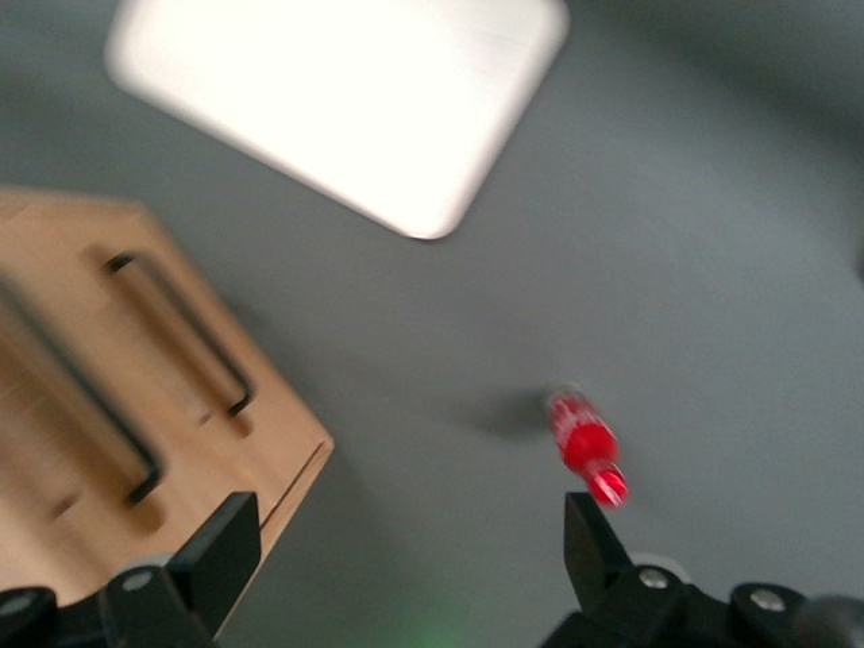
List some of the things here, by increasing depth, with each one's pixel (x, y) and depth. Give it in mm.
- wooden drawer cabinet: [132, 402], 374 mm
- red bottle: [586, 444], 473 mm
- white rectangular tray: [398, 112], 534 mm

